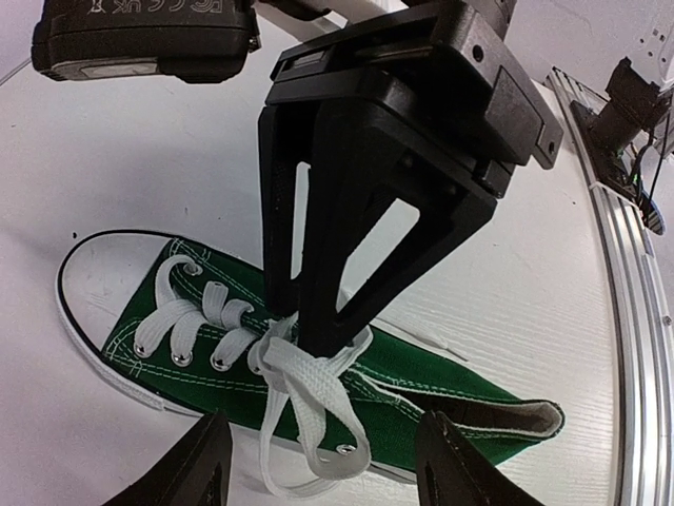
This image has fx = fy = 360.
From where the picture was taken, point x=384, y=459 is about 13.9 centimetres away.
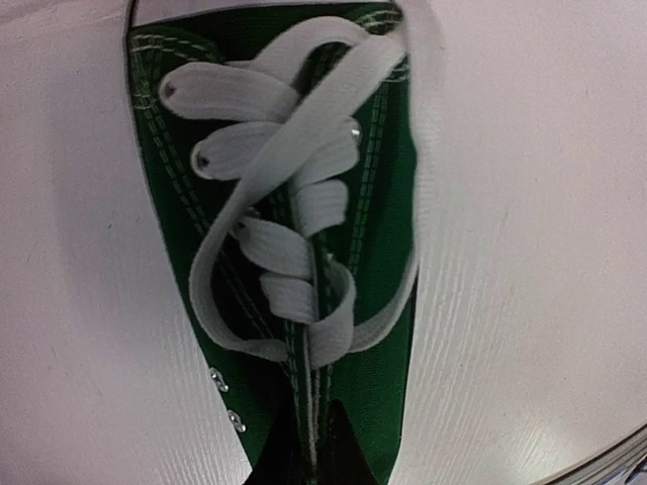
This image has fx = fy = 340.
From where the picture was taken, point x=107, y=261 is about 11.9 centimetres away.
